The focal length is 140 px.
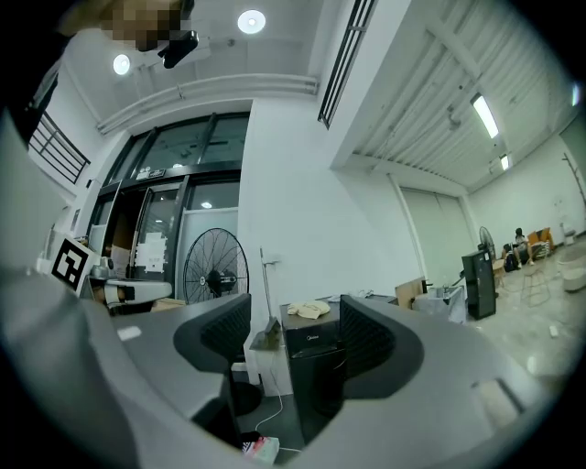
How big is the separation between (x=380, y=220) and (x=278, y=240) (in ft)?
4.302

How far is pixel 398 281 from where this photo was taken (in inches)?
54.71

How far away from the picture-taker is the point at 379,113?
3.838ft

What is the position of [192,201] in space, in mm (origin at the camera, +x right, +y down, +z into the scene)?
(-1480, -444, 1747)

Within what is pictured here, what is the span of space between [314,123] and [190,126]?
105.56 inches

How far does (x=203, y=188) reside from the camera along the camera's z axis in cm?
183.7

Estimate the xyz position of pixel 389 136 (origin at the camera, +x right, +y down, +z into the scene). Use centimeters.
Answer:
(128.6, -128.2, 142.4)

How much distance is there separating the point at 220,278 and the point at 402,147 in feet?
9.274

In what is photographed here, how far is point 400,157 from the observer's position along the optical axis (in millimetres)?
1817

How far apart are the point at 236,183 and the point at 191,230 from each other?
0.921 m

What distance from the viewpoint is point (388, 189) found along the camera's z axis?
184.1 cm

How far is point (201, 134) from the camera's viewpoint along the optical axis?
7.085ft

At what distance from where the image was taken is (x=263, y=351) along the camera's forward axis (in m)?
0.814

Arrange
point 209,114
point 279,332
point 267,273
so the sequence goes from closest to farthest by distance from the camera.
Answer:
1. point 279,332
2. point 267,273
3. point 209,114

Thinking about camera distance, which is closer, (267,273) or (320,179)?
(267,273)

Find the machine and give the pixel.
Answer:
(315, 366)

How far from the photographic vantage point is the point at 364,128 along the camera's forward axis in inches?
46.29

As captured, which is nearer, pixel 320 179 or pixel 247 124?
pixel 320 179
